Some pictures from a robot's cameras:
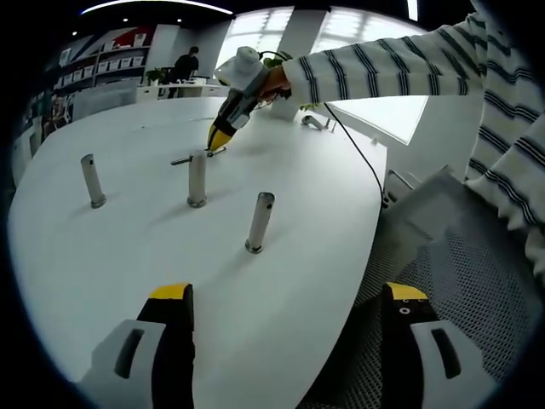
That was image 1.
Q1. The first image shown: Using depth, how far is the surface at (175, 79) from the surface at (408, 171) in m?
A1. Roughly 4.17 metres

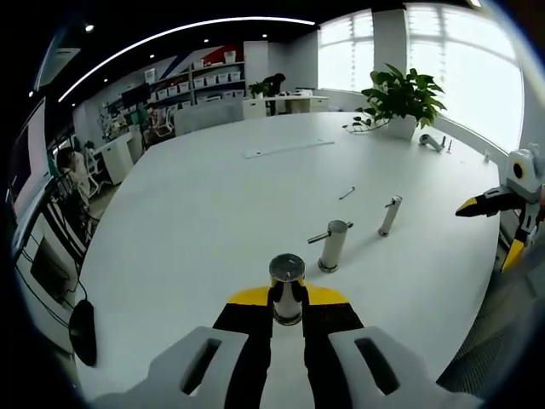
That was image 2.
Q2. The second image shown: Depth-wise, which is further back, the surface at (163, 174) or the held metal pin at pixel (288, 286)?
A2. The surface at (163, 174)

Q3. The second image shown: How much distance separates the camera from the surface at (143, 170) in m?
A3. Roughly 0.48 metres

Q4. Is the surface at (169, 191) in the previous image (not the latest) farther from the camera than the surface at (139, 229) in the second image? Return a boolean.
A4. False

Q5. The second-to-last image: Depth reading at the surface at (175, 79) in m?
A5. Roughly 2.28 metres

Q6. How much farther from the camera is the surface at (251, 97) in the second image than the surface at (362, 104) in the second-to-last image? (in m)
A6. 0.99 metres

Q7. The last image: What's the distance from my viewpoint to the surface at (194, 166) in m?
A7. Roughly 0.45 metres

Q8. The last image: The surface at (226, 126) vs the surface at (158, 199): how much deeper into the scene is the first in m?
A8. Roughly 0.52 metres

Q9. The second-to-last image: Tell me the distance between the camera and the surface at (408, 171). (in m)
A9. Roughly 1.91 metres

